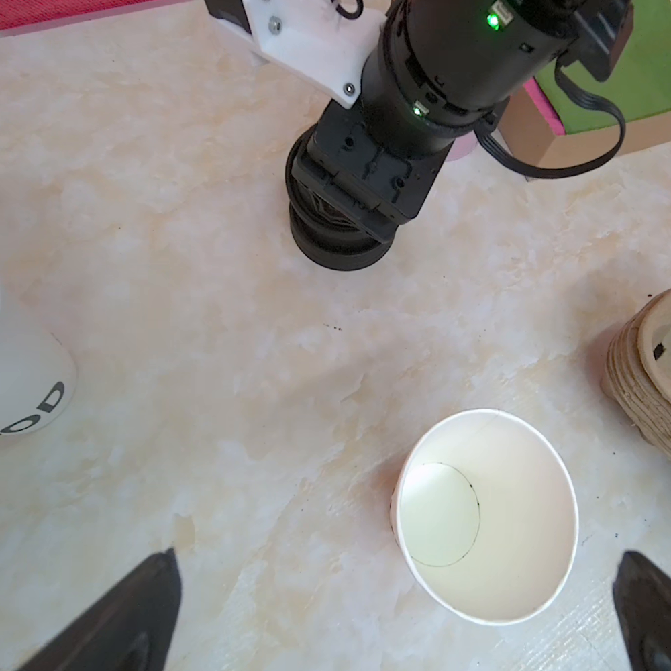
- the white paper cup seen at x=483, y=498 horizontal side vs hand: Right
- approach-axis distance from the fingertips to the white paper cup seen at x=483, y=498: 6.3 inches
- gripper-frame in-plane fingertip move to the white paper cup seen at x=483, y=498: Right 2.3 inches and down 6.1 inches
